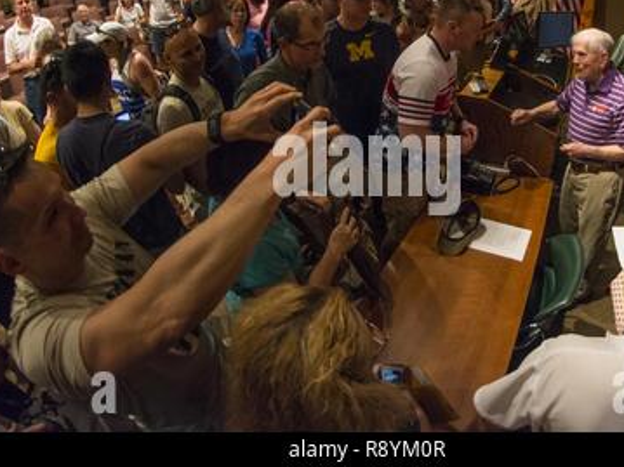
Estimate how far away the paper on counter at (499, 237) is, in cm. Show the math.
Edges: (471, 242), (525, 256)
Physical size ≈ 25.2 cm
Size in pixels = sqrt((525 - 471)^2 + (256 - 242)^2) = 56 px
Focal length ≈ 610 px
Depth = focal length * physical size / size in pixels = 610 * 25.2 / 56 = 274.5 cm
